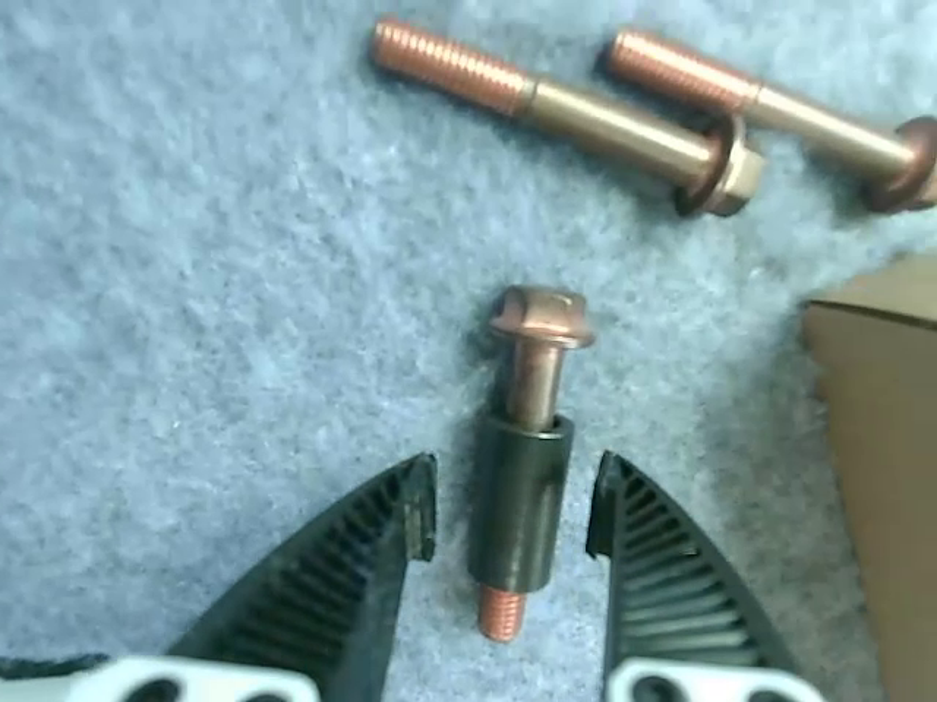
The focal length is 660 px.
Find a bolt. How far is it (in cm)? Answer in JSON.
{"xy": [713, 171], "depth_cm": 12.2}
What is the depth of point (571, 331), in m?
0.123
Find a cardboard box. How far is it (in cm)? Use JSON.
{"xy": [870, 329], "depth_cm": 12.7}
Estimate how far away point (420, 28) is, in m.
0.116
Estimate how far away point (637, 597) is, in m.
0.090
